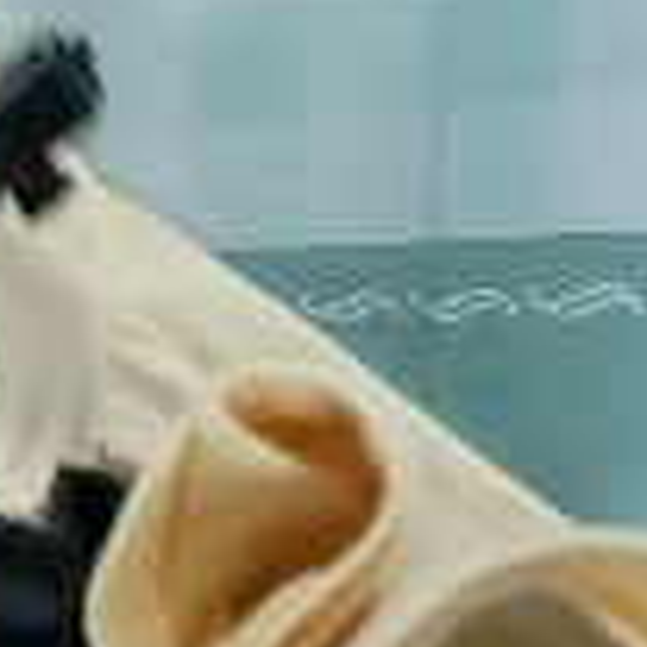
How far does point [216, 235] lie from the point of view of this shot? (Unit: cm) Roughly 46.5cm from the viewpoint.
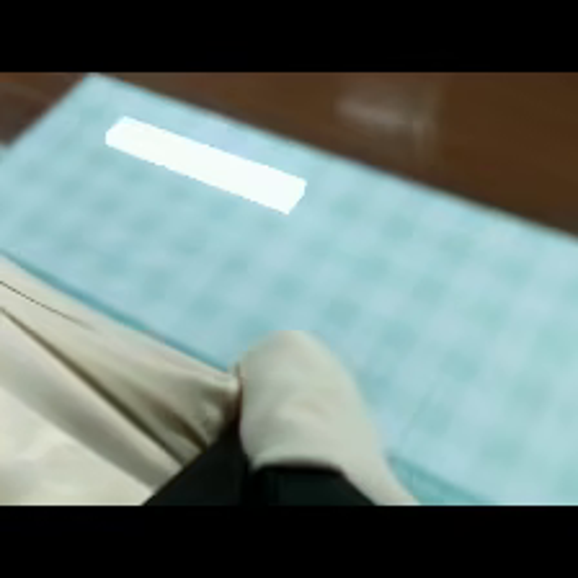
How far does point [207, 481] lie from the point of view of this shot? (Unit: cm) Roughly 14.3cm from the viewpoint.
